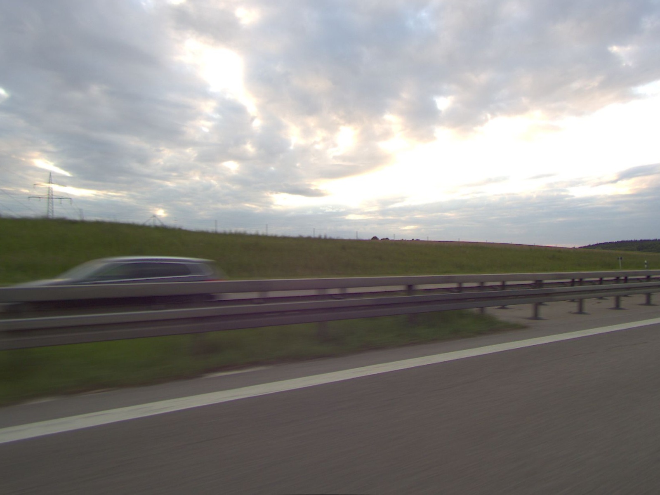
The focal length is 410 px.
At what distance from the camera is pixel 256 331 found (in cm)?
680

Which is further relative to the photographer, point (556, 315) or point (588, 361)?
point (556, 315)

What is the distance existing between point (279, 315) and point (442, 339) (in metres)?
2.97

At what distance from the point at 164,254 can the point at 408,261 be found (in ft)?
63.8

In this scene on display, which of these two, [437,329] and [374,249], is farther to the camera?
[374,249]

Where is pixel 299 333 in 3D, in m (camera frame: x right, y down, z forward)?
(-0.51, 1.37, 6.74)

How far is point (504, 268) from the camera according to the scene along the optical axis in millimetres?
37517

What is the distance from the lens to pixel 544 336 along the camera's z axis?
7440mm

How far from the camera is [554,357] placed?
5.98 m

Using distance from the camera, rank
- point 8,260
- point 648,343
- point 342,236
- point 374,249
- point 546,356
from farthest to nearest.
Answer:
point 342,236 > point 374,249 > point 8,260 > point 648,343 > point 546,356

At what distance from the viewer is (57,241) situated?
2381 cm

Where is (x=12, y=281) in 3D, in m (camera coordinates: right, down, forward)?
(-14.05, 1.43, 17.93)

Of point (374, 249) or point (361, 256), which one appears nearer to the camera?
point (361, 256)

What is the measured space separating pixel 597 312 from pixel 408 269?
20942 mm

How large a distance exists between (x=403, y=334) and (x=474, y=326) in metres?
1.73

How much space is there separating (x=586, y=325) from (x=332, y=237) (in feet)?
108

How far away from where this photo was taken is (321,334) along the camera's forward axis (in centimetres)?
672

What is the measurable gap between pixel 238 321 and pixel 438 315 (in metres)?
4.32

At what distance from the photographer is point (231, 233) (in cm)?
3475

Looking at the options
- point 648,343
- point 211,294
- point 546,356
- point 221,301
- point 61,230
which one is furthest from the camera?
point 61,230

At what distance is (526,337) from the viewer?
7348 millimetres

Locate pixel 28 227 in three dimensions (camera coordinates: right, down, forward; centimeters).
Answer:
(-1877, -118, 2529)

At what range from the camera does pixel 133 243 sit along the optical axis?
25.5m
